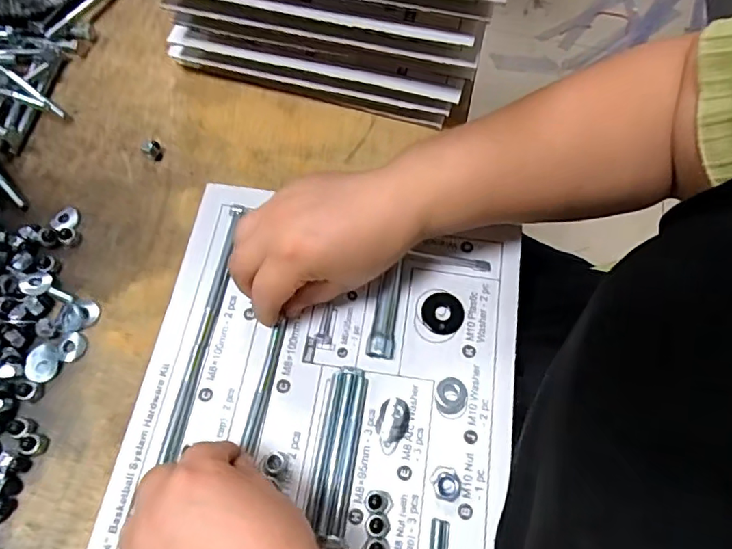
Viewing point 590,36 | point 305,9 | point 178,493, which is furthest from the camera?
point 590,36

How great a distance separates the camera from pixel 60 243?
1.328ft

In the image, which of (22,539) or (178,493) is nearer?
(178,493)

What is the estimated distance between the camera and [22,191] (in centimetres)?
42.9

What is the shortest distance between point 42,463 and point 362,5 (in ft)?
1.182

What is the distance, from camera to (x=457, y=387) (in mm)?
360

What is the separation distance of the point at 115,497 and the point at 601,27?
169.4 centimetres

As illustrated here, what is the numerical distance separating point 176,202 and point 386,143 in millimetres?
174

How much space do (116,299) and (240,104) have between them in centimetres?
19.0

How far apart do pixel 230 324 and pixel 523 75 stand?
135.6cm

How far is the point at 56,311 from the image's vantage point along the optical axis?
383 mm

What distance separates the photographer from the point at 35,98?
44.6 cm

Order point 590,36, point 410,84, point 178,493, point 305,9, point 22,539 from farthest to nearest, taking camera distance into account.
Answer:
1. point 590,36
2. point 410,84
3. point 305,9
4. point 22,539
5. point 178,493

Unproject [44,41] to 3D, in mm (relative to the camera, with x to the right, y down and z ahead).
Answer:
(-278, -203, 480)

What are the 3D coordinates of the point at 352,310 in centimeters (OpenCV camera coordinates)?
(-0.9, 2.5, 38.2)

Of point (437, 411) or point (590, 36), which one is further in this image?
point (590, 36)

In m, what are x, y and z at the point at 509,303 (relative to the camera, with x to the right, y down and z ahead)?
(0.103, 0.021, 0.387)

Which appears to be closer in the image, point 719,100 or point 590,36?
point 719,100

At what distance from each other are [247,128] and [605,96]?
277mm

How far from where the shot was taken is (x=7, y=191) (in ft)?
1.381

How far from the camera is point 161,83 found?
480 millimetres

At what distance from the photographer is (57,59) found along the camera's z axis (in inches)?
18.81

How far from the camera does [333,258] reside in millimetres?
315
